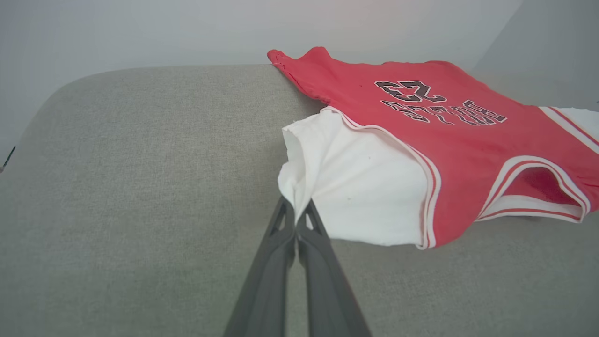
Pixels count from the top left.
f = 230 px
Question: In this picture, how far from the camera is the surface at x=66, y=224?
Answer: Somewhere near 21.7 centimetres.

Question: Nearer to camera: the surface at x=439, y=84, or the surface at x=351, y=45?
Answer: That would be the surface at x=439, y=84.

Question: From the surface at x=66, y=224, how far is the surface at x=351, y=45?
Answer: The distance is about 59.9 centimetres.

Question: What's the spatial distance between the surface at x=368, y=108 and the surface at x=178, y=289?
Answer: ~27.8 centimetres

Question: Which of these two is further from the camera: the surface at x=208, y=69, the surface at x=202, y=210?
Answer: Probably the surface at x=208, y=69.

Question: How far back from the lens is the surface at x=178, y=289?
Answer: 18.9 centimetres.

Question: Calculate the distance from the surface at x=208, y=69 to the surface at x=202, y=210.
Answer: approx 25.9 centimetres

